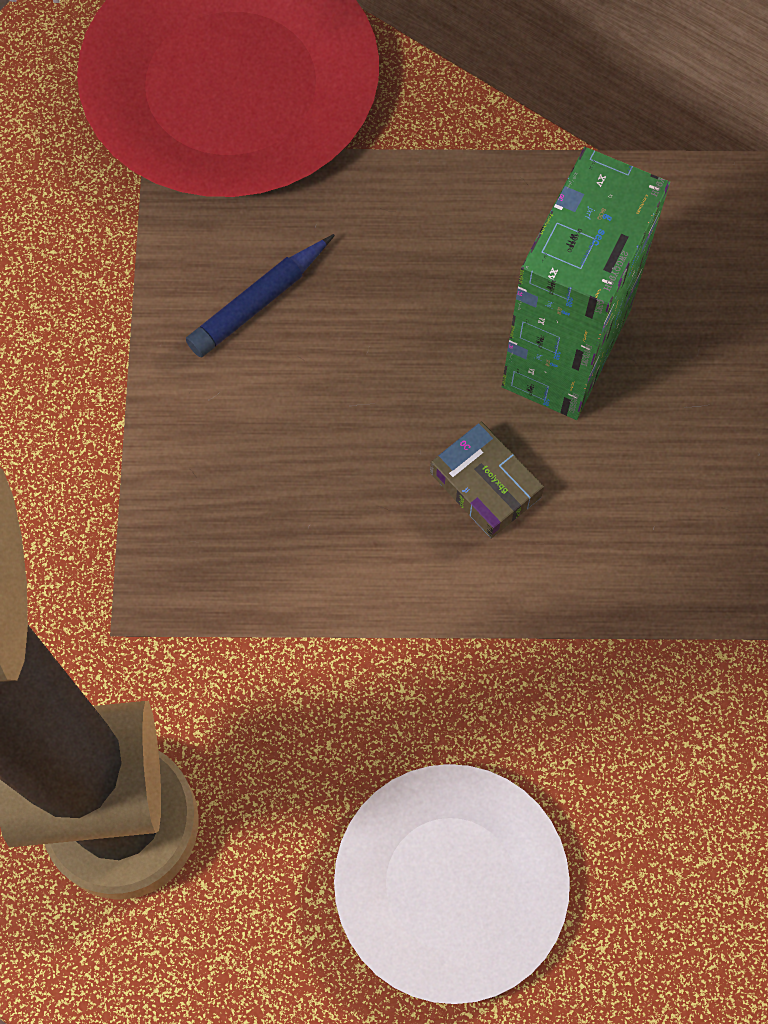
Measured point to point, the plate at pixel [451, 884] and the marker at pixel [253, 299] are 0.438m apart.
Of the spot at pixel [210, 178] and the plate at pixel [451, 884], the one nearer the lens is the plate at pixel [451, 884].
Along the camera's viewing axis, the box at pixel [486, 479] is 1.107m out.
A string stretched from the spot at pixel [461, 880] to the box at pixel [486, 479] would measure 0.271m.
